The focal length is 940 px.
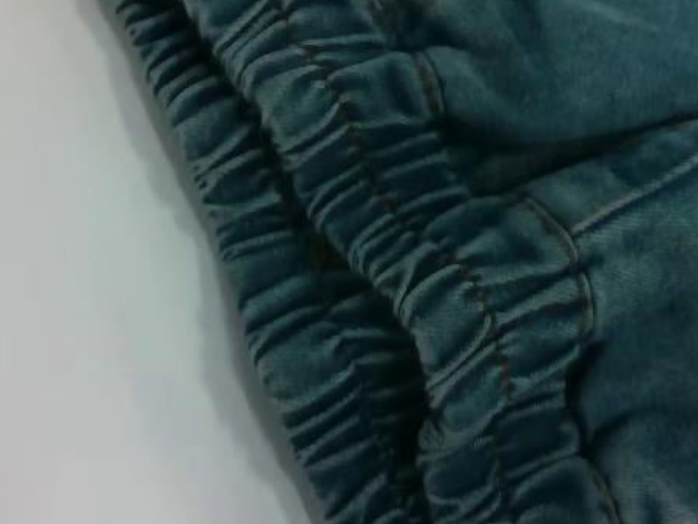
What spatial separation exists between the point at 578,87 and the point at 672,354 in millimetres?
68

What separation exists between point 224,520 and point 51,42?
0.110 m

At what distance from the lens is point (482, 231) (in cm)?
20.6

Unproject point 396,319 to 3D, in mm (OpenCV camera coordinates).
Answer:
(10, 12, 204)

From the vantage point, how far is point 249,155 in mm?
204

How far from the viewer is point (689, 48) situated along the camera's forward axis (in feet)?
0.835

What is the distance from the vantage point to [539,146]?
0.743ft

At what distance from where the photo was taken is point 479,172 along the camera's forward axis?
0.728 feet

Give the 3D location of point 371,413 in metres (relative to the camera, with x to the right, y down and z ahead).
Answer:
(0.005, 0.032, 0.200)

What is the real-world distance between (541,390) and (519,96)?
0.229 ft

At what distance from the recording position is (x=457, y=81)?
8.59 inches

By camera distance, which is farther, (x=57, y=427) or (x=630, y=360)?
(x=630, y=360)

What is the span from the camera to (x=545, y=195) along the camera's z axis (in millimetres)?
218

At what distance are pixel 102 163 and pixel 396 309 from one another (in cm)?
7.1

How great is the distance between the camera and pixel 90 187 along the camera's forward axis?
0.657 feet

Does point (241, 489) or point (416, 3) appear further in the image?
point (416, 3)

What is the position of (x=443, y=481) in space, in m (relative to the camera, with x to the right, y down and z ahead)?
(0.019, 0.045, 0.195)

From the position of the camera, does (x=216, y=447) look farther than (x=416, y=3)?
No

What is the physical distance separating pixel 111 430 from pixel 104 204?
1.89 inches

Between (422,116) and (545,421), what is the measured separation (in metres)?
0.072

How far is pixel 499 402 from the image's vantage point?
198 millimetres
